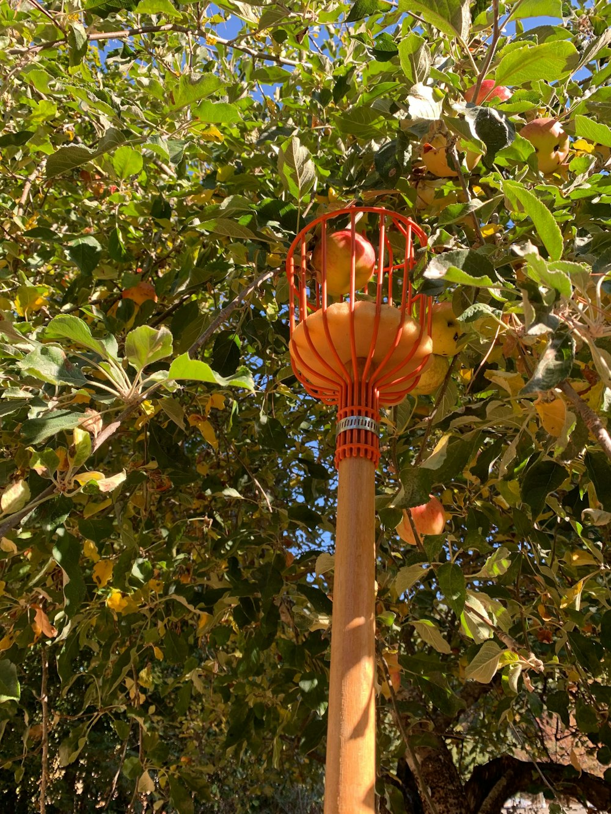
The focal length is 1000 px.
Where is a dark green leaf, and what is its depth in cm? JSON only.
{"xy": [541, 483], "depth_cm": 106.3}
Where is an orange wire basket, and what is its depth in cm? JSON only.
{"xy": [359, 324], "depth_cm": 88.6}
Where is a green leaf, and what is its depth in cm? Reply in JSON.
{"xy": [203, 373], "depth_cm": 92.9}
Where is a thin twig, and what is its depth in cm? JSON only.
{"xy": [170, 27], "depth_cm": 152.1}
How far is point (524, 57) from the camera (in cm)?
101.5
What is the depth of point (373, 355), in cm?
89.6
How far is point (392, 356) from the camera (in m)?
0.91
